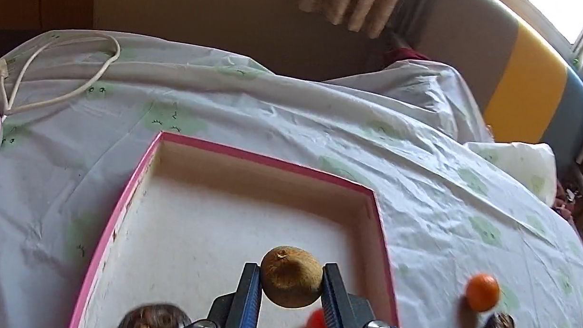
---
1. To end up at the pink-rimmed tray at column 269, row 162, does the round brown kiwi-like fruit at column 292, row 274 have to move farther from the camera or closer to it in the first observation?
farther
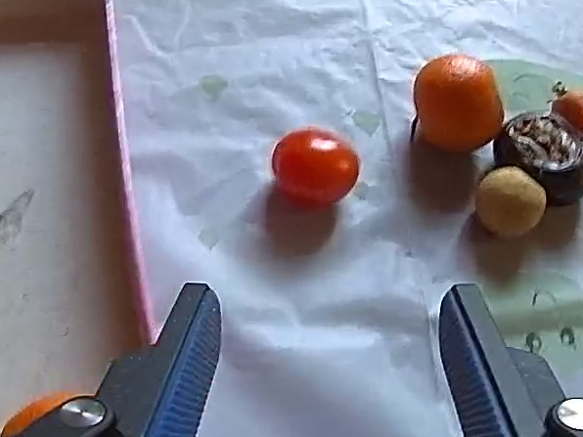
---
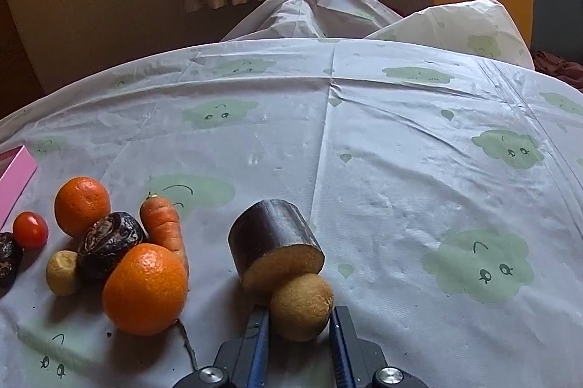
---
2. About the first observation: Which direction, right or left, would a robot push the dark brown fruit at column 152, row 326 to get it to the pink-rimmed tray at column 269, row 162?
right
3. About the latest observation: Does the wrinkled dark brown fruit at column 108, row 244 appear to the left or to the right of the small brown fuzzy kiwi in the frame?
left
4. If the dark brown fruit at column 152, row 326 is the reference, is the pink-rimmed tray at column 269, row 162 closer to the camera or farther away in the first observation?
farther
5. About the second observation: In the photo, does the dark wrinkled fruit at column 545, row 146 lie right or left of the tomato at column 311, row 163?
right
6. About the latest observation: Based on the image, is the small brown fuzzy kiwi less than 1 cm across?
no
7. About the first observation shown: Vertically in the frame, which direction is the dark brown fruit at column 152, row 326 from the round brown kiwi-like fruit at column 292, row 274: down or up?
down
